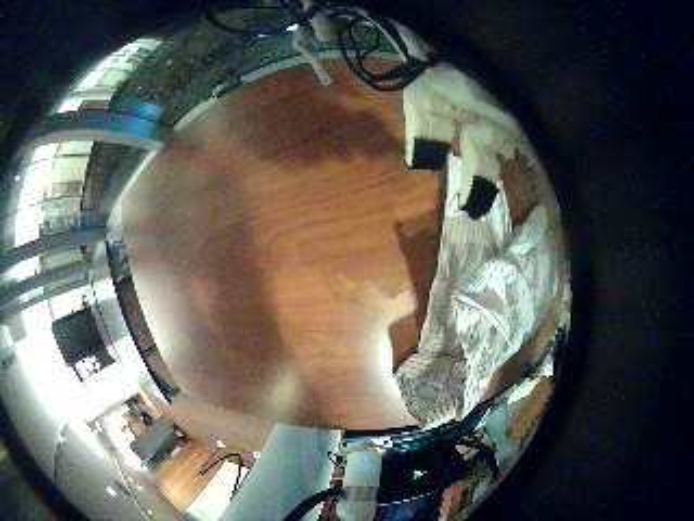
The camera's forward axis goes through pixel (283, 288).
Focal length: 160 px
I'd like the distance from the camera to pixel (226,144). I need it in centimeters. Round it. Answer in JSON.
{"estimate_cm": 17}
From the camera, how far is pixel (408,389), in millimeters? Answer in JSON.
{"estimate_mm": 141}
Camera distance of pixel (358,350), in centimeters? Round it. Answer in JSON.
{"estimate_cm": 18}
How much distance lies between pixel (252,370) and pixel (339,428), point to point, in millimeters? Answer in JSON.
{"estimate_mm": 196}
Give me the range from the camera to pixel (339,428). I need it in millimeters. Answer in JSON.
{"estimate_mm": 227}
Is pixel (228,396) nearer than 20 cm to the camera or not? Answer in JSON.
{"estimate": false}
